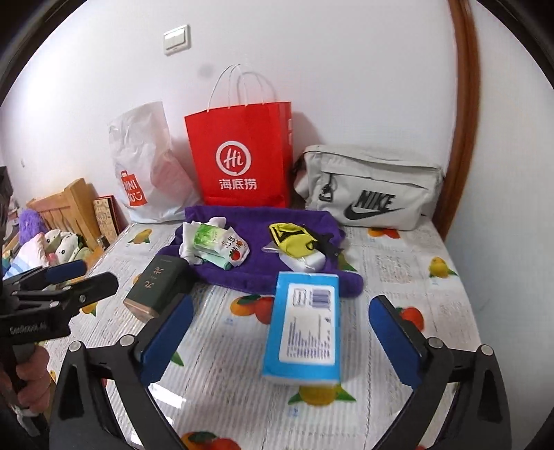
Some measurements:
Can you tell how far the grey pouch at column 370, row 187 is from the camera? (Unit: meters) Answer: Around 0.427 m.
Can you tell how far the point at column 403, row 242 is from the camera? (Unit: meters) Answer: Around 0.438 m.
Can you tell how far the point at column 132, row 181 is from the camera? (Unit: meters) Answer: Around 0.421 m.
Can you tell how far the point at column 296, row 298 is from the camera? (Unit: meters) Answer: Around 0.275 m.
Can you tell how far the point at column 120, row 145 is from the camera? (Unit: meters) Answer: Around 0.371 m.
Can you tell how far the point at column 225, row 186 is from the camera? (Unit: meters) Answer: Around 0.502 m.
